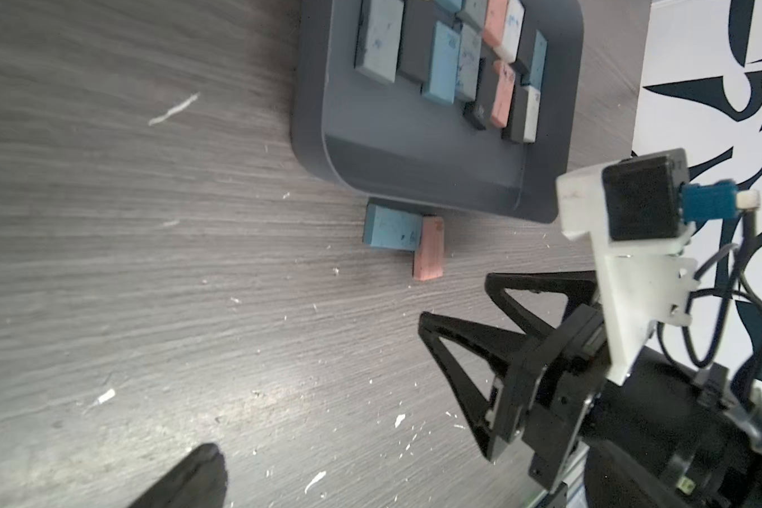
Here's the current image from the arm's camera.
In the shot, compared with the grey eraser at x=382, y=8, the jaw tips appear lower.
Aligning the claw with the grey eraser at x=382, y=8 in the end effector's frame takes 0.9 cm left and 10.9 cm up.
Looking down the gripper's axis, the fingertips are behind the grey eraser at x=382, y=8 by 19.8 cm.
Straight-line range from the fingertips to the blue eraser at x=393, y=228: 16.8 cm.
